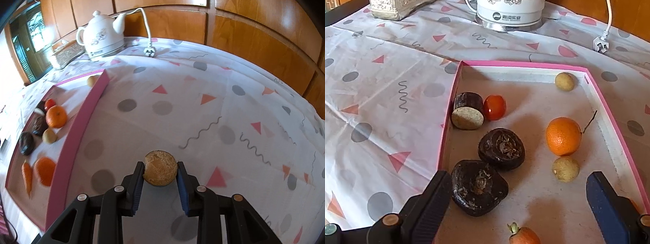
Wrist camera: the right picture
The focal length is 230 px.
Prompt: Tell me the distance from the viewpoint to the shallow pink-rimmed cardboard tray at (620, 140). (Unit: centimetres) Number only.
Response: 23.0

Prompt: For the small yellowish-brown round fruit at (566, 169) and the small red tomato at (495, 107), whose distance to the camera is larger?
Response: small red tomato

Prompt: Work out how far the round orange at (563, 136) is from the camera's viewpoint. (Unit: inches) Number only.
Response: 8.5

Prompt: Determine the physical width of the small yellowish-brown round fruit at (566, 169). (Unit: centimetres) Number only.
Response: 2.6

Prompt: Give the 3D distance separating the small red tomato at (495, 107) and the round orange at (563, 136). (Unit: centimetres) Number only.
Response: 8.1

